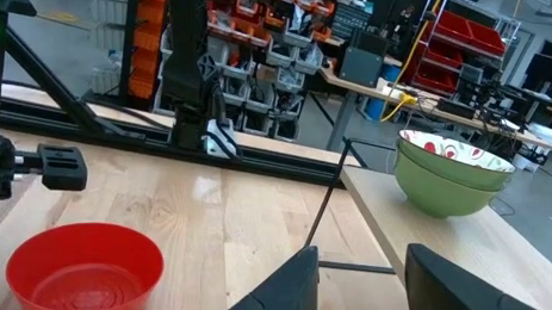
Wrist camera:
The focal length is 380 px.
How far in front of the tool tip does the red mini bowl at (85, 277) sit along the gripper's pointing direction, ignoring sideways offset in m? Just the number.
Answer: 0.224
Which way to the red mini bowl at (85, 277) from the tool tip, left or right?
Answer: left
how far in front of the tool tip is the patterned bowl at (451, 169), along the approach
(Unit: m) Just the number.
Answer: 0.224
up or down, tool frame, gripper line to the red mini bowl at (85, 277), how far
(Unit: m)
Answer: down 0.152
Please say if the patterned bowl at (451, 169) is on the left or right of the tool.
Answer: right
